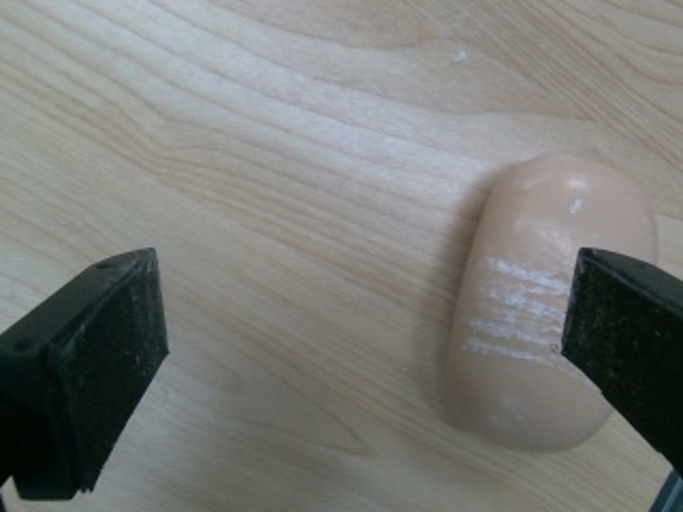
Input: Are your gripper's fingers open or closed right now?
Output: They are open, with a wide gap between them.
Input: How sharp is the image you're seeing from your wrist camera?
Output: Slightly soft and grainy
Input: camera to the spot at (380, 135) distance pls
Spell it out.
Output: Fifteen centimetres.
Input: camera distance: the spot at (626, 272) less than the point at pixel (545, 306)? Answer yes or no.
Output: Yes.
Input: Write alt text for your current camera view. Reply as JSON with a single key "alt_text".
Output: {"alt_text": "A tan, rounded oblong object with white scuffed streaks lies on a pale wood-grain surface, between and partly behind two black gripper fingers."}
